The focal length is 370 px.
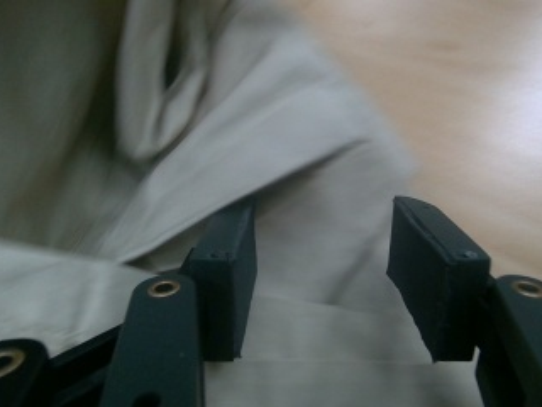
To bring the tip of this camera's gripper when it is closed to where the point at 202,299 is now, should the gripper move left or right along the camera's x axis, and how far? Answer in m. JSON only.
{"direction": "left", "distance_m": 0.029}

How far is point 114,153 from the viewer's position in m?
0.146

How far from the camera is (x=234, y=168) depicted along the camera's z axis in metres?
0.116

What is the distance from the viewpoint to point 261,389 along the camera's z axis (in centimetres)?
8.4

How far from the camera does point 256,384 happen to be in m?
0.085

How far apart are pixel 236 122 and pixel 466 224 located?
0.094 meters

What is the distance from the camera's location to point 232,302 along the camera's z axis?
7.2cm

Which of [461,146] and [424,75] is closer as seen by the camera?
[461,146]

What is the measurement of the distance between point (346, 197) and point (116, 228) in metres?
0.078

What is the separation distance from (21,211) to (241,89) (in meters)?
0.087

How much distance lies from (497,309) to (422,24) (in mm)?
192

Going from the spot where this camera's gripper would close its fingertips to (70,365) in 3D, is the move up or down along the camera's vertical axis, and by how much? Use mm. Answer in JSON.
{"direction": "down", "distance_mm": 20}

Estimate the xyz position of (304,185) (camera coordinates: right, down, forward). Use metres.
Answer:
(0.012, -0.006, 0.131)

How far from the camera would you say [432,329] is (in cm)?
7.1

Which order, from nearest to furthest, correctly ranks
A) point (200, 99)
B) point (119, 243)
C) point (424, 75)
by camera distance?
1. point (119, 243)
2. point (200, 99)
3. point (424, 75)

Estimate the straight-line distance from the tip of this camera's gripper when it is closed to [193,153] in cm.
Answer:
5.0

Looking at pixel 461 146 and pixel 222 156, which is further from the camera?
pixel 461 146

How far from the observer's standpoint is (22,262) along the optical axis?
0.326ft

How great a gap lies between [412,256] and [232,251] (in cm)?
4.0

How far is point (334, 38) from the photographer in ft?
0.663

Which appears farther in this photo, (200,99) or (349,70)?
(349,70)

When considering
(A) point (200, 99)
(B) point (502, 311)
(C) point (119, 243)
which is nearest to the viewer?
(B) point (502, 311)

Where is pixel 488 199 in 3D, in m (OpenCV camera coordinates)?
(0.085, -0.002, 0.139)

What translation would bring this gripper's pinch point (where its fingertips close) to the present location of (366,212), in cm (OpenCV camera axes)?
(1.8, -0.3, 1.7)

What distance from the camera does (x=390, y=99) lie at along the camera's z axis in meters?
0.173

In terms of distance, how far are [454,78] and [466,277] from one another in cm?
14.6

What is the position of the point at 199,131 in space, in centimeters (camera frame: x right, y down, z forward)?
(-2.6, -2.6, 13.4)
